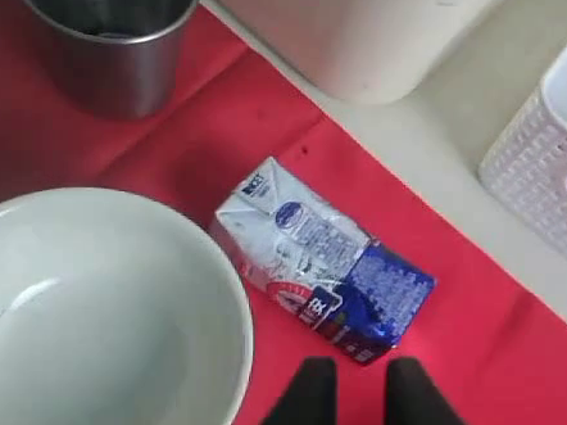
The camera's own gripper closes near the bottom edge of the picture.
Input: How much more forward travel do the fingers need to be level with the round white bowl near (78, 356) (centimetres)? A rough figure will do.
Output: 14 cm more.
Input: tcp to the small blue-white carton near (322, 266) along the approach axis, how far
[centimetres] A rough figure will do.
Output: Approximately 16 cm.
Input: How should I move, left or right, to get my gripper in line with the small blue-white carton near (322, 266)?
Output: The small blue-white carton near (322, 266)? left.
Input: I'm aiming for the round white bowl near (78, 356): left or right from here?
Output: Left for the round white bowl near (78, 356).
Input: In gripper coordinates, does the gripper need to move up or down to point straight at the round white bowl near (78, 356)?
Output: In the tool frame, the vertical direction toward the round white bowl near (78, 356) is down.
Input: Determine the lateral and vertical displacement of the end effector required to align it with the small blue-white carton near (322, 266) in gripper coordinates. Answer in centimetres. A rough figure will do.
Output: It's 2 cm to the left and 4 cm down in the gripper's frame.
